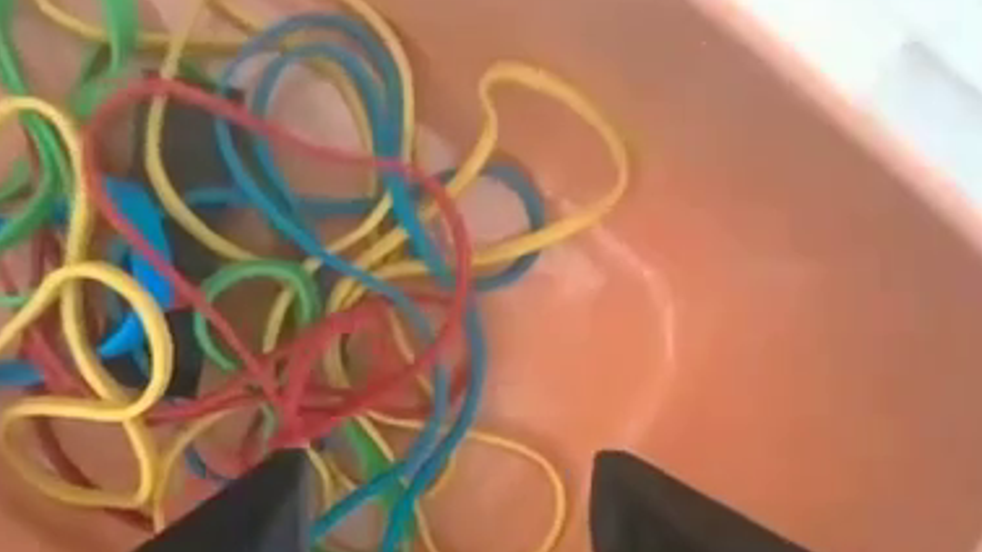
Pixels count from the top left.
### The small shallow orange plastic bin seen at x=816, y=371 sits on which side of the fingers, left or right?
right

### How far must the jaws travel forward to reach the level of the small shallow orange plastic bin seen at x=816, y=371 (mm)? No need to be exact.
30

